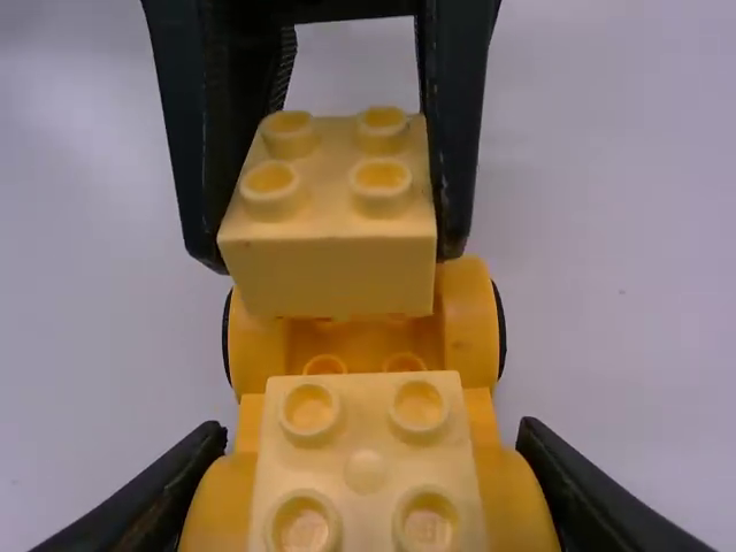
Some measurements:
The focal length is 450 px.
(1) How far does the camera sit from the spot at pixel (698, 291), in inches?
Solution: 5.3 in
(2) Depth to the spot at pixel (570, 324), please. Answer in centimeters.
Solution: 12.8 cm
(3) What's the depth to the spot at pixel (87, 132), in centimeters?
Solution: 19.6 cm
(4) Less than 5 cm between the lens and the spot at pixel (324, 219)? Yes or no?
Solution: no
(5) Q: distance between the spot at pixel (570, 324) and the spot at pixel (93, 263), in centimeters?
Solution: 15.0 cm
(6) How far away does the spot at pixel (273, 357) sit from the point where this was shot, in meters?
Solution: 0.091 m
